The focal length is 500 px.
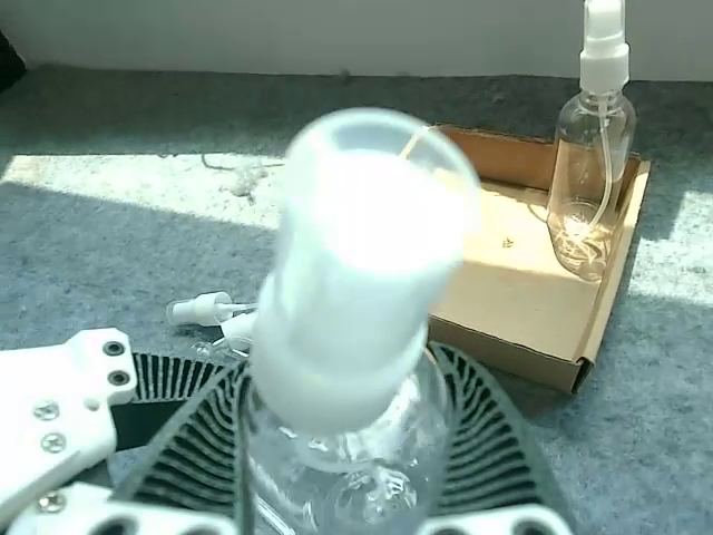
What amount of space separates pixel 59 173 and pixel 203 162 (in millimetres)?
156

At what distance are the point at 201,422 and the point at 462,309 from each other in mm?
239

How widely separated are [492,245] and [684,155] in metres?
0.157

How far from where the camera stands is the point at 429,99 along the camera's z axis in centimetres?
45.8

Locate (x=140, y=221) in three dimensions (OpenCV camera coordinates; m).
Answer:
(-0.195, -0.040, 0.430)

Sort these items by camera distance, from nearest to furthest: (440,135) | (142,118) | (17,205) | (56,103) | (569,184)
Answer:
(569,184) → (440,135) → (17,205) → (142,118) → (56,103)

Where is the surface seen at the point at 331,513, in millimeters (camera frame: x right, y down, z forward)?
(-8, 52, 106)

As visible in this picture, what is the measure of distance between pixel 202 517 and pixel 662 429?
0.825ft

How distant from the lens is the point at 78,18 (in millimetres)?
572

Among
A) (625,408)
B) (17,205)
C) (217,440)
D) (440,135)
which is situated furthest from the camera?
(17,205)

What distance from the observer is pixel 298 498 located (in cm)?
10.6

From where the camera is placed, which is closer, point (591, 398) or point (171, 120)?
point (591, 398)

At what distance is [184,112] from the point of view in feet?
1.724

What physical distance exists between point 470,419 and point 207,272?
1.032 ft

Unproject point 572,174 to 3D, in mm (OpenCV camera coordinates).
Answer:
(121, -56, 302)

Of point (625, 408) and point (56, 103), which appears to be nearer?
point (625, 408)

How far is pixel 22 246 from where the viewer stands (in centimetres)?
43.9

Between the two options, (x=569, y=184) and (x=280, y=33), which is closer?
(x=569, y=184)

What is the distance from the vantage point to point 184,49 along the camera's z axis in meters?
0.557

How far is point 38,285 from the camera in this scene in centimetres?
40.4

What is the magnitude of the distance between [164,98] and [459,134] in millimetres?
354

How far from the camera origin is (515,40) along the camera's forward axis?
0.430 meters

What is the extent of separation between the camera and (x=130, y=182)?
468 mm
